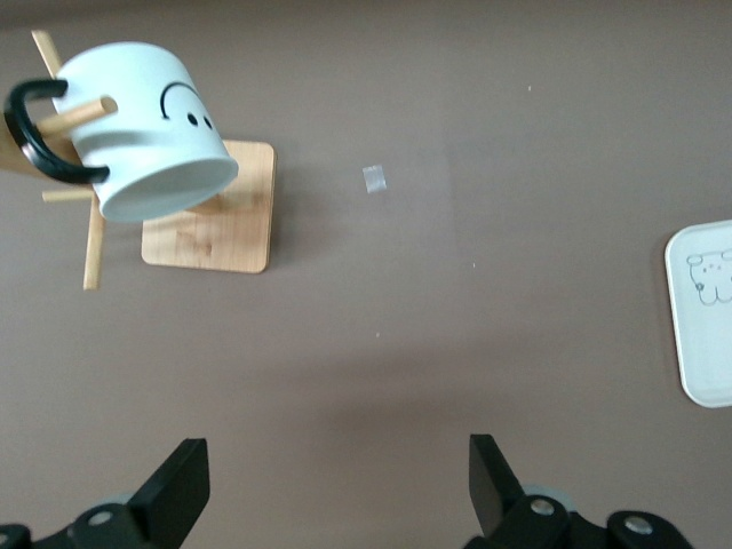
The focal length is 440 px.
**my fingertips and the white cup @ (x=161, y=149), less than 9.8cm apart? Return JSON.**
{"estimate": false}

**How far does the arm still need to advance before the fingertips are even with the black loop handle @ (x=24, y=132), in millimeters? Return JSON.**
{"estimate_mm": 75}

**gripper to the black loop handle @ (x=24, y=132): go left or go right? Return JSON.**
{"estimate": "left"}

